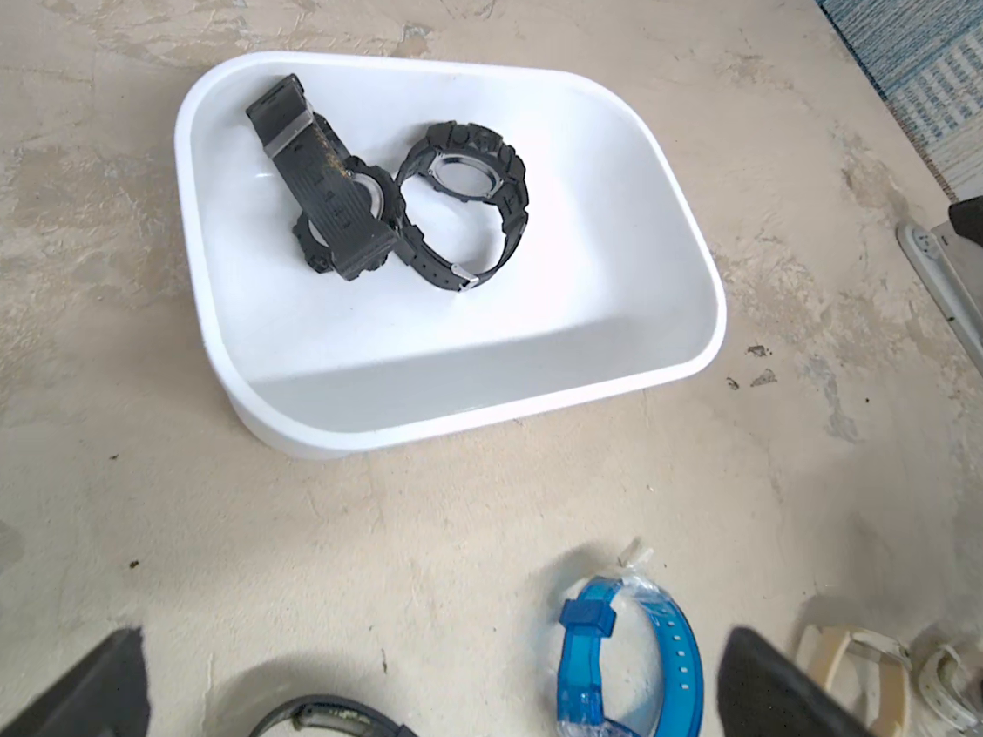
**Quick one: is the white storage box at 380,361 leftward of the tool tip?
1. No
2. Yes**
2

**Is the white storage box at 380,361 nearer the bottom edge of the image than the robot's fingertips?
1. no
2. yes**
1

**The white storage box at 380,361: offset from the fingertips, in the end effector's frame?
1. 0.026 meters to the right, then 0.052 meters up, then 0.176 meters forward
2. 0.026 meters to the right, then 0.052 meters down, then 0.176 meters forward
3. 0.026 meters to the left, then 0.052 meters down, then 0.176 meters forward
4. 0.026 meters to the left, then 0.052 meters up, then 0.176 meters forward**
3

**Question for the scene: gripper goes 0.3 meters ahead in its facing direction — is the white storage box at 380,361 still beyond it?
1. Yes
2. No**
2

